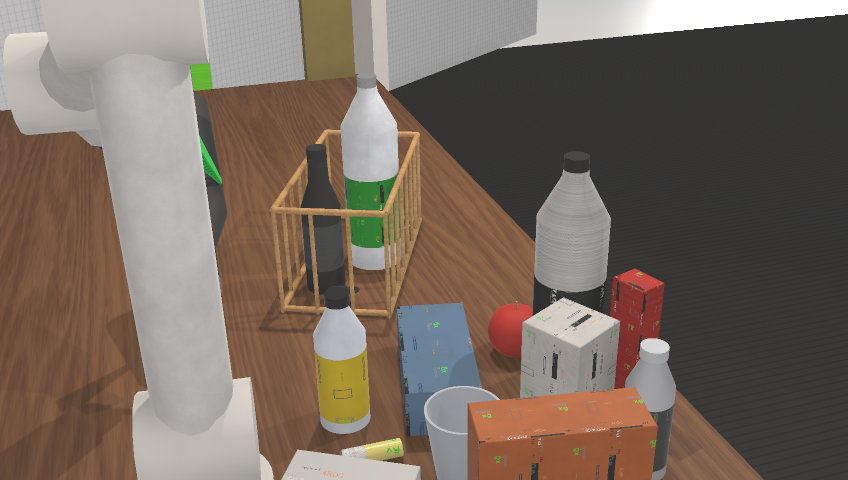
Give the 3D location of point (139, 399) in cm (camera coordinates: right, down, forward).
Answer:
(-28.7, 16.1, 90.5)

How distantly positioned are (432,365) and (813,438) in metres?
1.478

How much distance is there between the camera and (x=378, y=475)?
89.7cm

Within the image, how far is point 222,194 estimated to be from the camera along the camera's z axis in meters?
1.195

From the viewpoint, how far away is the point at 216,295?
85.1 centimetres

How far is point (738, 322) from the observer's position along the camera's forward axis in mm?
2678

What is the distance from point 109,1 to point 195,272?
25.1 cm

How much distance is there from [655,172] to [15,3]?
2.525 metres

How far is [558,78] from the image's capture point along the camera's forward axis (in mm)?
5036

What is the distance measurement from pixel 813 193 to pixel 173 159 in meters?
3.267

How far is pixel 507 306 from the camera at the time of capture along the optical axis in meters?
1.215

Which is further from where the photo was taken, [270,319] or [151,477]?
[270,319]

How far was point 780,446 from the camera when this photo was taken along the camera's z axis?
2167 mm

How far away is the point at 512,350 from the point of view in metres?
1.195

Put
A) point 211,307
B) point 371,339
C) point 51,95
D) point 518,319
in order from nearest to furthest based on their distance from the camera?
point 211,307 → point 51,95 → point 518,319 → point 371,339

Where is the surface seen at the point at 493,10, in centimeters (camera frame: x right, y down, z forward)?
(42.6, -140.7, 550.5)

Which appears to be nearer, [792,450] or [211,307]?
[211,307]
